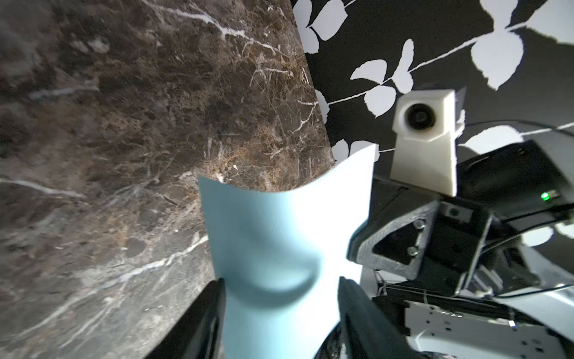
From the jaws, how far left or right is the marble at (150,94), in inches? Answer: 5.4 to the left
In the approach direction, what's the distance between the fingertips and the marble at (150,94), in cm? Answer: 16.1
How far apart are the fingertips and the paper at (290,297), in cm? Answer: 0.5
